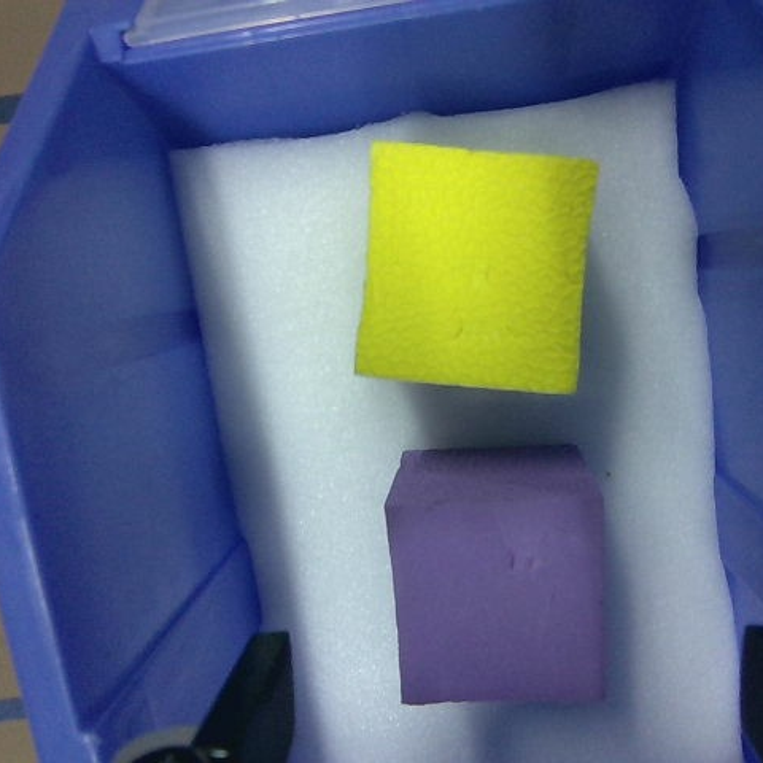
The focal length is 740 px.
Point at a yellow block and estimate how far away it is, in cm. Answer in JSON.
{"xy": [479, 266], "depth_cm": 18.9}
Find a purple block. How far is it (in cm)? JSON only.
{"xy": [499, 582], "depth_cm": 20.4}
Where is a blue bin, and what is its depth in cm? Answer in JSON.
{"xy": [51, 476], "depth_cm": 16.4}
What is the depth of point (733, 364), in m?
0.233
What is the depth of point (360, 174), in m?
0.247
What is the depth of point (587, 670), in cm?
20.7
